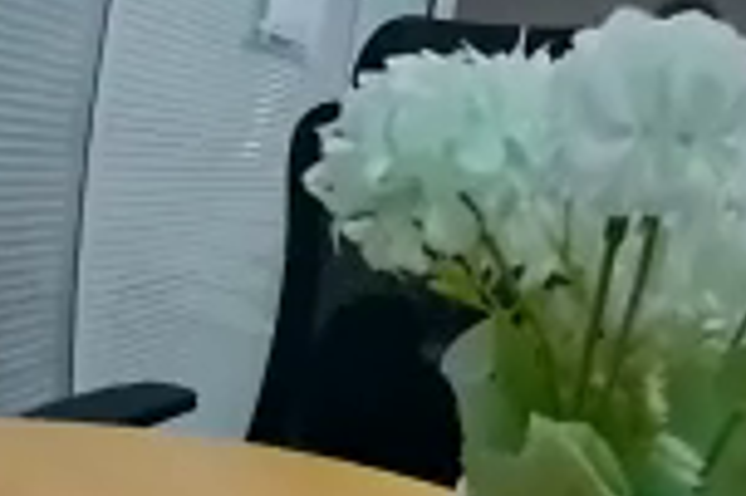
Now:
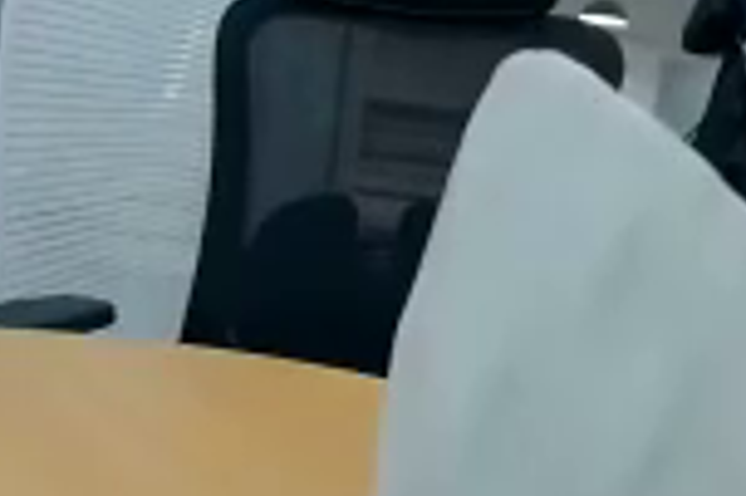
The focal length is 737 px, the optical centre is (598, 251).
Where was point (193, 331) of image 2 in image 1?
[268, 420]
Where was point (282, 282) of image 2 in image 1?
[347, 378]
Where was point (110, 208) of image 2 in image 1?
[193, 261]
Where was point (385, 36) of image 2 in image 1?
hidden
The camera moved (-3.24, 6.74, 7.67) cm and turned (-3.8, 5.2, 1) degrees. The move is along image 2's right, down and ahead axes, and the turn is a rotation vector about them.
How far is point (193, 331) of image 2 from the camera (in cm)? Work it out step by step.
In image 1: (268, 420)
Lens distortion: too large to triangulate
Depth by eye ~ 84.4 cm
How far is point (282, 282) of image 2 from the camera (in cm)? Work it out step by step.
In image 1: (347, 378)
Lens distortion: too large to triangulate
Depth by eye ~ 85.9 cm
